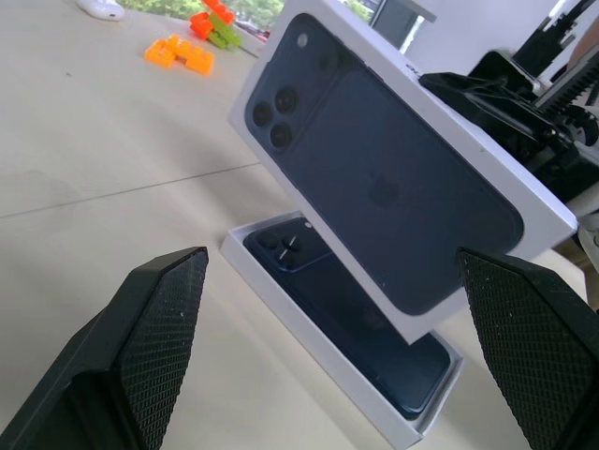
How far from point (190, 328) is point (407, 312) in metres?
0.131

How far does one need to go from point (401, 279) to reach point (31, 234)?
20.1 cm

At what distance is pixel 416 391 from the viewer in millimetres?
217

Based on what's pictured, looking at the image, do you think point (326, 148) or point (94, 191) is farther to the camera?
point (94, 191)

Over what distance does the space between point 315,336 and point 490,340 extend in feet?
0.477

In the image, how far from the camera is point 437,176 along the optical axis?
0.530 feet

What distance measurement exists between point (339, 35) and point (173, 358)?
0.531 feet

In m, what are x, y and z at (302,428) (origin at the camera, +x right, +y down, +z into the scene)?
(0.002, 0.103, 0.189)

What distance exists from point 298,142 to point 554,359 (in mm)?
164

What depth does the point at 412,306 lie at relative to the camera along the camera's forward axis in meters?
0.186

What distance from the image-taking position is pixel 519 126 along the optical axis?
0.172 m

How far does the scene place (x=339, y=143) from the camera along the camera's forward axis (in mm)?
189

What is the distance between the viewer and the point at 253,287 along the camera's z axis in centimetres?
24.3

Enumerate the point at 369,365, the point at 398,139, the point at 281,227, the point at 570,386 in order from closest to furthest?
the point at 570,386, the point at 398,139, the point at 369,365, the point at 281,227

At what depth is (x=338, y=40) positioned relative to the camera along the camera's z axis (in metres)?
0.177

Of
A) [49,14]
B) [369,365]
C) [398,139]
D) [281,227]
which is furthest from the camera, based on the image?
[49,14]

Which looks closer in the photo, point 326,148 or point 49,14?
point 326,148

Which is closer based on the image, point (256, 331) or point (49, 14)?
point (256, 331)

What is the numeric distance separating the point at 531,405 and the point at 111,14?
56.6 centimetres

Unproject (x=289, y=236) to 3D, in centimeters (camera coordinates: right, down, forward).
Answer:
(-0.7, 0.7, 27.5)

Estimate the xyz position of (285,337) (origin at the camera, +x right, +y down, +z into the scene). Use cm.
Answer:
(-0.8, 6.8, 22.6)

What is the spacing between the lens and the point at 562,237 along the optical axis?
0.138 meters

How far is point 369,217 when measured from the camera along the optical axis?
188 millimetres
